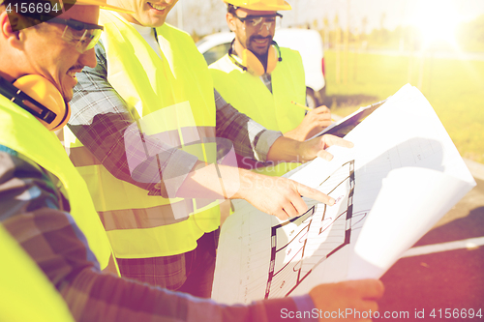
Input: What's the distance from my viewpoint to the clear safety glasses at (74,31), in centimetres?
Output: Approximately 82.9 centimetres.
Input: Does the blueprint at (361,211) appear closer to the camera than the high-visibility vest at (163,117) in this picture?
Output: yep
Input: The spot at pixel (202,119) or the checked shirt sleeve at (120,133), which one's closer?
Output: Looks like the checked shirt sleeve at (120,133).
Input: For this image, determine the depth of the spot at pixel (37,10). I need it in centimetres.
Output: It's roughly 77.1 centimetres from the lens.
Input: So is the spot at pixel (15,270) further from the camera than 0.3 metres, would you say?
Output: yep
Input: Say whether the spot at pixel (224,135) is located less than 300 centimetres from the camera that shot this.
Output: yep
